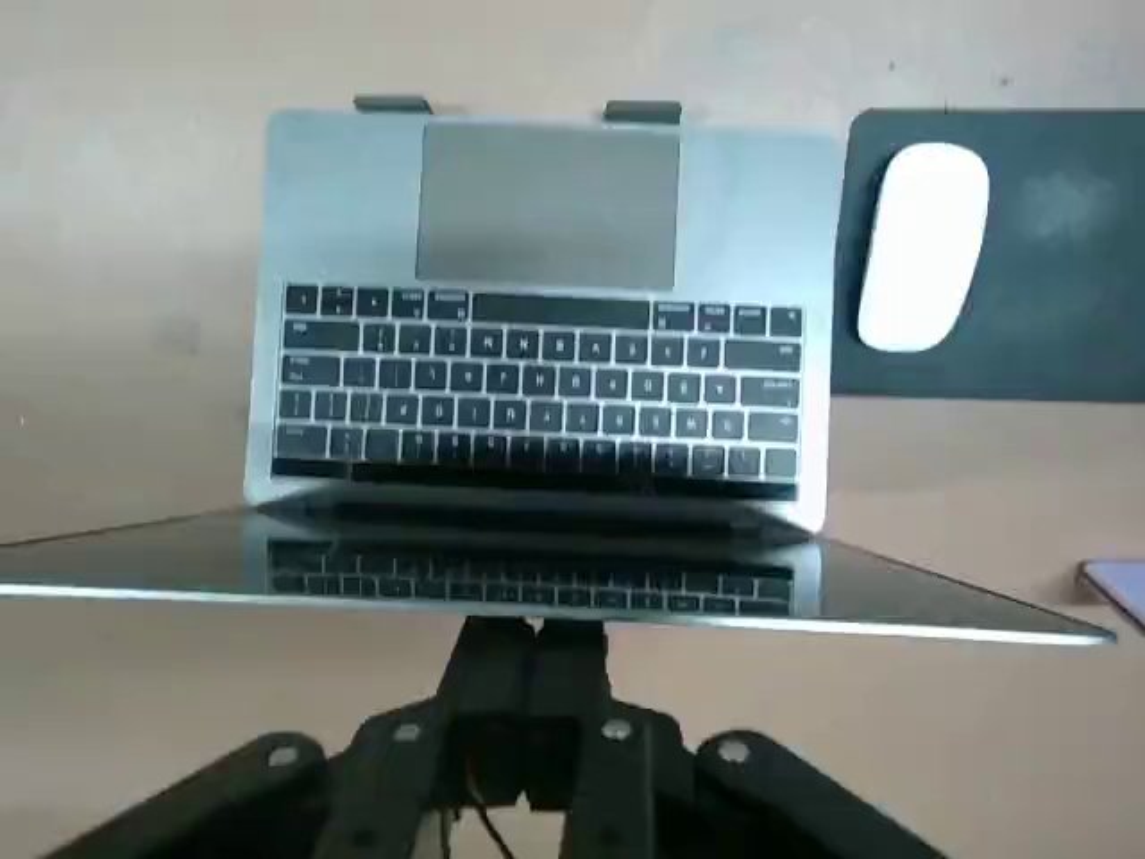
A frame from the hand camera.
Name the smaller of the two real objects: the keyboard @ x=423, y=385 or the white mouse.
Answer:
white mouse
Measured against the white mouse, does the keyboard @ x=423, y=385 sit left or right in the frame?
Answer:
left
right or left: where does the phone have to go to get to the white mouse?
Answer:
left
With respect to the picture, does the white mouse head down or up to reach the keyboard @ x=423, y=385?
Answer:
down
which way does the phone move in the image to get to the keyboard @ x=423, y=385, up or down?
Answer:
up
